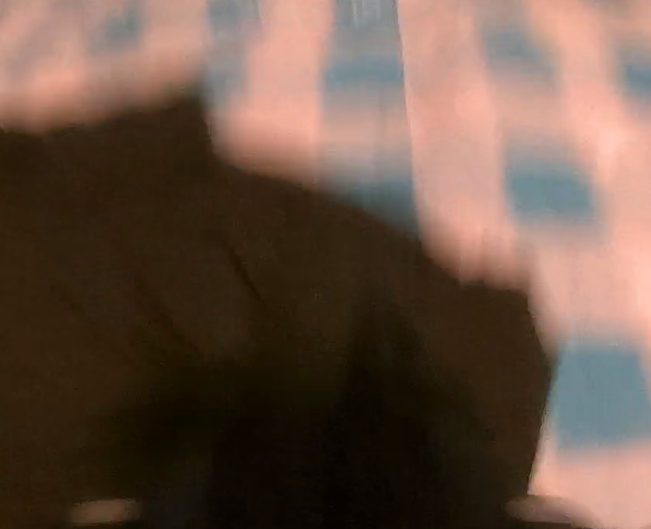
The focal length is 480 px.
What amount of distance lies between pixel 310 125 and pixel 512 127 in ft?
0.387

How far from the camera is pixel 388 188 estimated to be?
0.243m

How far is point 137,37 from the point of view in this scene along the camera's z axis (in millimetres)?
368

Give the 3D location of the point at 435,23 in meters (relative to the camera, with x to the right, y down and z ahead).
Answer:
(0.082, -0.182, 0.322)

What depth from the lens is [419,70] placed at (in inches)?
11.82

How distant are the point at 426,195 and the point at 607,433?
14.0cm

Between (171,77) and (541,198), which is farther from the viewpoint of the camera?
(171,77)

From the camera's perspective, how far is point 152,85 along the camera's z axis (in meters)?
0.323

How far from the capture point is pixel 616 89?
0.270m

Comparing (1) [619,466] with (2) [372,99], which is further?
(2) [372,99]

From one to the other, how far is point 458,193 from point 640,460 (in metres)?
0.148

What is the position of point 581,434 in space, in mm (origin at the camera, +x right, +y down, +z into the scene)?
(95, 61, 150)

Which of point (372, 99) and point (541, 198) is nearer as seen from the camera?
point (541, 198)

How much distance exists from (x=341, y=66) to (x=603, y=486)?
0.295m

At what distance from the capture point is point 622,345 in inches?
6.66

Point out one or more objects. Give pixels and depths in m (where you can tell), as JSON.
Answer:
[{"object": "jacket", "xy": [89, 363]}, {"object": "checked cover", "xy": [634, 170], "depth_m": 0.239}]

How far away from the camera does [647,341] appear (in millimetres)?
172

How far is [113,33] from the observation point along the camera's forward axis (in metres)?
0.371
